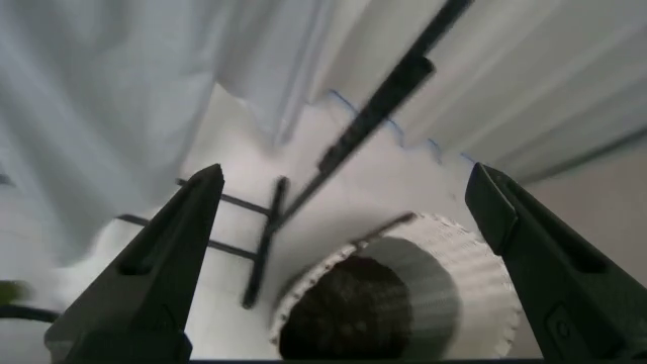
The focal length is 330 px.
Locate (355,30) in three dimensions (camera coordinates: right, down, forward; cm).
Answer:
(10.6, -44.1, 95.8)

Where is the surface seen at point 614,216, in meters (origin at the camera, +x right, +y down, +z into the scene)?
(0.844, 0.106, 0.915)

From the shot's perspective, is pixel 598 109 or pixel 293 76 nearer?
pixel 293 76

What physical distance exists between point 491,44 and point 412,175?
20.76 inches

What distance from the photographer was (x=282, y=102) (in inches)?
26.70

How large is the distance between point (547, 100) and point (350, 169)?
0.692 metres

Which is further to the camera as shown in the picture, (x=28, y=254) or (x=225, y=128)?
(x=225, y=128)

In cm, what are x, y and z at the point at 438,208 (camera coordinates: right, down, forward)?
(46.2, 11.1, 126.6)

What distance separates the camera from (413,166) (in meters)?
1.308

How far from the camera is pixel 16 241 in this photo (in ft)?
2.454

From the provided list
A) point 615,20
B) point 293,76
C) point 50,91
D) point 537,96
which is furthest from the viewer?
point 537,96

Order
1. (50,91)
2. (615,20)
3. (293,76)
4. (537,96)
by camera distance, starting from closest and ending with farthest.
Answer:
(50,91)
(293,76)
(615,20)
(537,96)

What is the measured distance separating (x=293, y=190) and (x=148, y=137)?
2.017 ft

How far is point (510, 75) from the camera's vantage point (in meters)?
1.006

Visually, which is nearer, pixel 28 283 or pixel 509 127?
pixel 28 283

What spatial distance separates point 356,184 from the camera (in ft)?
3.819

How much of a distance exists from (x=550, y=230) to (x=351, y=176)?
3.496ft

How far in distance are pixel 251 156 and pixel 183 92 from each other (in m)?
0.615

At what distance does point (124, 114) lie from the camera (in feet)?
1.343

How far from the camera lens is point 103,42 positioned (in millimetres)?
315

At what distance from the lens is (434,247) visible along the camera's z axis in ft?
2.451

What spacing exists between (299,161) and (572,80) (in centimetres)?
88.7

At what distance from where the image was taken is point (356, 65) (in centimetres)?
110.3
